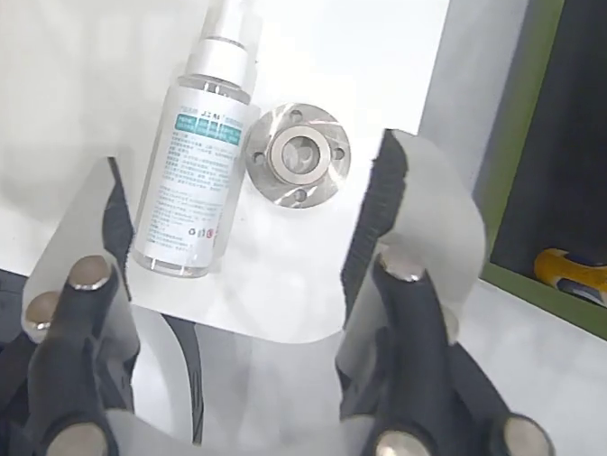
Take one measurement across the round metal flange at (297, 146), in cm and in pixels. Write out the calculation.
True size ~ 5.5 cm
Opposite edges: (297, 103), (297, 207)
Apparent size = 207 - 103 = 104 px
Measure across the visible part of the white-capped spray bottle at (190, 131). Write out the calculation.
True size ~ 4.0 cm
Opposite edges: (159, 124), (241, 144)
Apparent size = sqrt((241 - 159)**2 + (144 - 124)**2) = 84 px
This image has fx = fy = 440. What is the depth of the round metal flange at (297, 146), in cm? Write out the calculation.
Distance from the camera = focal length * true size / apparent size = 440 * 5.5 / 104 = 23.3 cm
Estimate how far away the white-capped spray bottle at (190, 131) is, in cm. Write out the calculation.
Distance from the camera = focal length * true size / apparent size = 440 * 4.0 / 84 = 21.0 cm
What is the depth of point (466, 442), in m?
0.06
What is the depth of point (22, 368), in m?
0.07
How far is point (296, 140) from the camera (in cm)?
21.9
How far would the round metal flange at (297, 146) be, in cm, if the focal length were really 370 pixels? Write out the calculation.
Distance from the camera = focal length * true size / apparent size = 370 * 5.5 / 104 = 19.6 cm
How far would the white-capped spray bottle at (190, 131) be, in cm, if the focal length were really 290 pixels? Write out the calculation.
Distance from the camera = focal length * true size / apparent size = 290 * 4.0 / 84 = 13.8 cm
